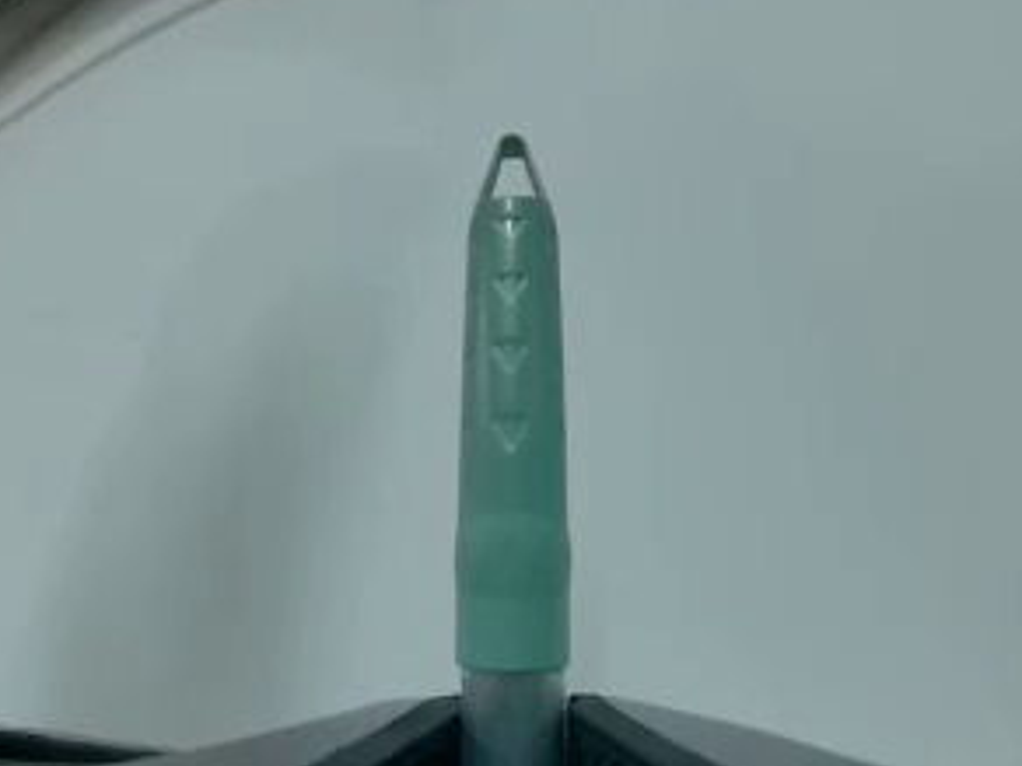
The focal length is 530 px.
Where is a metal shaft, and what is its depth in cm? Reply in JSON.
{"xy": [512, 715], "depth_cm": 9.0}
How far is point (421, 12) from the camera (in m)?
0.432
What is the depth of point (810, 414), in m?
0.249
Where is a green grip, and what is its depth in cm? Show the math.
Pixel: (512, 536)
Opposite edges: (463, 405), (561, 405)
Size in the image = 561 - 463 = 98 px
Physical size ≈ 1.8 cm
Depth = focal length * physical size / size in the image = 530 * 1.8 / 98 = 9.7 cm
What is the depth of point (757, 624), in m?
0.223
